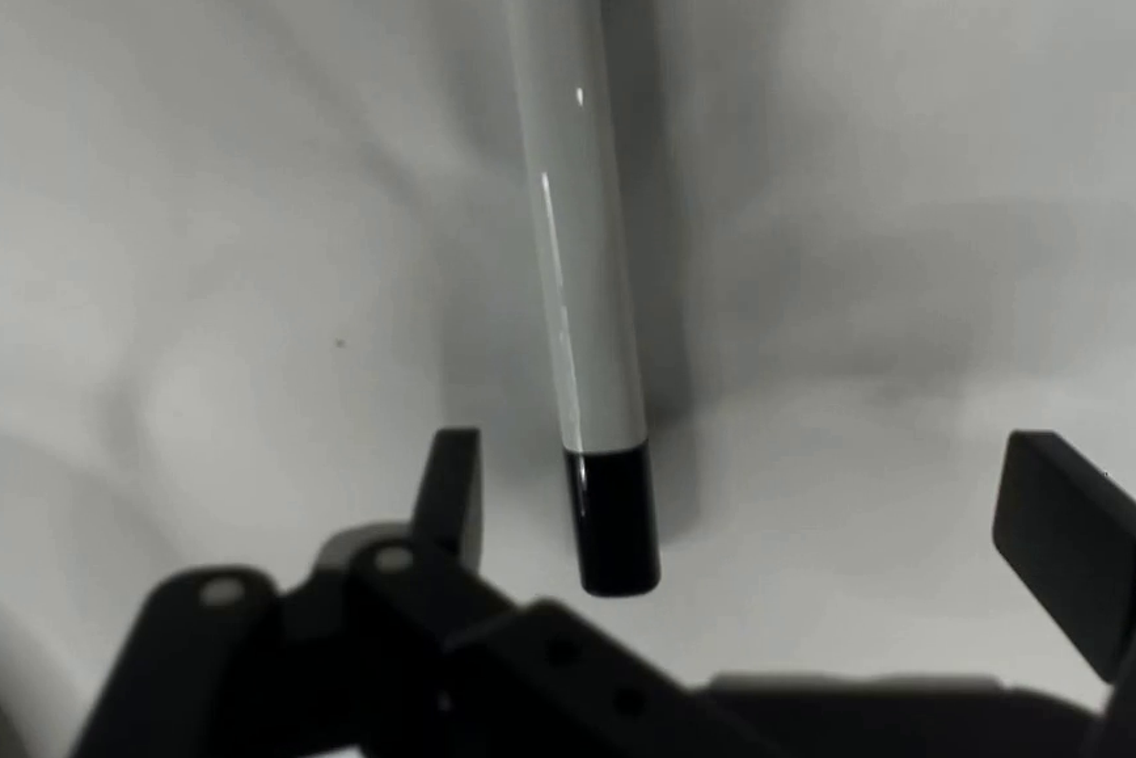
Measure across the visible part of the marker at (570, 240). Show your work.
Actual size ≈ 1.7 cm
Edges: (536, 244), (623, 234)
Apparent size = √((623 - 536)² + (244 - 234)²) = 88 px
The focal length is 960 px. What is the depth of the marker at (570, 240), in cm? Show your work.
Depth = focal length × actual size / apparent size = 960 × 1.7 / 88 = 18.5 cm
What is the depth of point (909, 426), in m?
0.20
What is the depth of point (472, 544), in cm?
13.7
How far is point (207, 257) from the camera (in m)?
0.20
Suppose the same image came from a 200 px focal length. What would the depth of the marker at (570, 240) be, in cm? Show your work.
Depth = focal length × actual size / apparent size = 200 × 1.7 / 88 = 3.9 cm
